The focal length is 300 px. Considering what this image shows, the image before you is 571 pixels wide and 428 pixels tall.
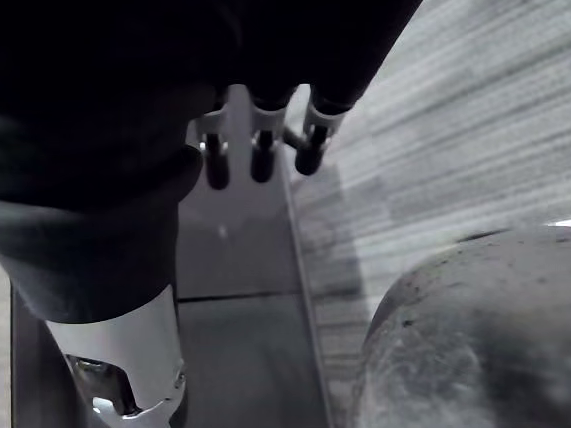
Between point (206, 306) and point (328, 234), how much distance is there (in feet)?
1.422

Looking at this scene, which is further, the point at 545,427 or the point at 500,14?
the point at 500,14

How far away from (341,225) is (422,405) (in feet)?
2.050

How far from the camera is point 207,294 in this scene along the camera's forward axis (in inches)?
13.10

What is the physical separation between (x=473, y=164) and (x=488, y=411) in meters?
0.567

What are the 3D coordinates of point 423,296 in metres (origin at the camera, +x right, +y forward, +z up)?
(0.048, 0.108, -0.029)

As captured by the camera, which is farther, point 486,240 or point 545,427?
point 486,240

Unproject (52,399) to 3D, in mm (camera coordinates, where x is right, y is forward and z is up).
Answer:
(-167, 201, -133)

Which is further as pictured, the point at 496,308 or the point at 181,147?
the point at 496,308

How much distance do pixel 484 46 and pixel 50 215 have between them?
704 millimetres

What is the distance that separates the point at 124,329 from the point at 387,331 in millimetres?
82

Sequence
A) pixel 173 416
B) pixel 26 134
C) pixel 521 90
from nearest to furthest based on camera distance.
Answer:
pixel 26 134 → pixel 173 416 → pixel 521 90

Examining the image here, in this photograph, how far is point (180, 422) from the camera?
0.307ft

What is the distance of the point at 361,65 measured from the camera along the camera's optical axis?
0.252 feet

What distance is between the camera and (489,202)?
52.8 centimetres

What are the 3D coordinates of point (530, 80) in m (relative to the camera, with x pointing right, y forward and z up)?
(0.394, 0.510, 0.215)

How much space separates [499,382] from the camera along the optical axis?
7.4cm

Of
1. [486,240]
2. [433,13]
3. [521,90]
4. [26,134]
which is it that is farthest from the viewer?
[433,13]

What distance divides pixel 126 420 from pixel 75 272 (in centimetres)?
4.8

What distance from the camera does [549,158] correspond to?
0.486 meters

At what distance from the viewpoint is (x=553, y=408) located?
0.221 ft

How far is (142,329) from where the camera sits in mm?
66

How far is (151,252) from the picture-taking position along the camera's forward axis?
0.201ft
